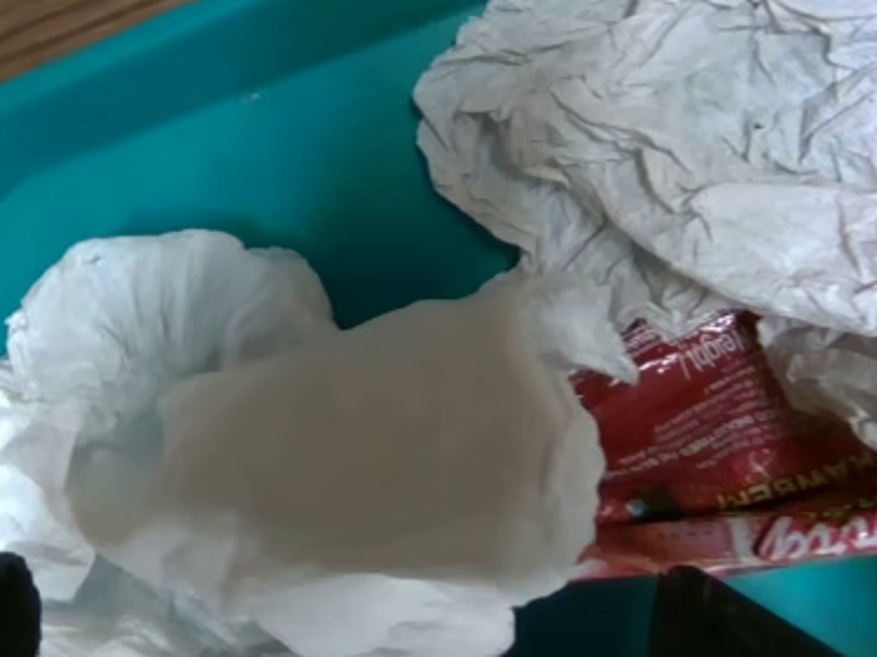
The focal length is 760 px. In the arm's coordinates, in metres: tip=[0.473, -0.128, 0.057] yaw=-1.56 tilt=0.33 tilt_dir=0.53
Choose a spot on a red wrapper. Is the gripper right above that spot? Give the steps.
Red wrapper: pixel (747, 485)
Where the gripper would land: (358, 540)
Error right in the picture ≈ 0.060 m
Error up in the picture ≈ 0.004 m
Picture right, in the arm's axes = (cos(yaw), sin(yaw)) = (cos(-1.56), sin(-1.56)) = (0.011, -1.000)
Picture up, in the arm's axes = (-sin(yaw), cos(yaw)) = (1.000, 0.011)
Move = error right × picture right + error up × picture up = 0.060 × (0.011, -1.000) + 0.004 × (1.000, 0.011) = (0.005, -0.060) m
Target = tip + move = (0.473, -0.128) + (0.005, -0.060) = (0.478, -0.188) m
Length of the move = √(0.005² + (-0.060)²) = 0.060 m
Lined up (within 0.02 m)? 0.060 ≥ 0.02, so no
